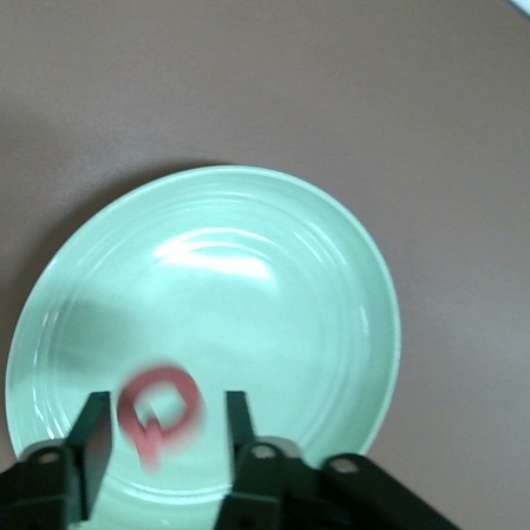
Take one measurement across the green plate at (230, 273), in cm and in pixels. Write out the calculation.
Real span ≈ 19.1 cm
Edge pixels: (11, 437), (380, 256)
Apparent span = √((380 - 11)² + (437 - 256)²) = 411 px
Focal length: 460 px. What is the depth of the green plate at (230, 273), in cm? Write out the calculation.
Depth = focal length · real span / apparent span = 460 · 19.1 / 411 = 21.4 cm
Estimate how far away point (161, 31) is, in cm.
20.6
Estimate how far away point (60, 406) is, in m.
0.208
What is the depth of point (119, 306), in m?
0.214
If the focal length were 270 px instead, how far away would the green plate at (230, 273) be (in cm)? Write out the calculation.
Depth = focal length · real span / apparent span = 270 · 19.1 / 411 = 12.5 cm
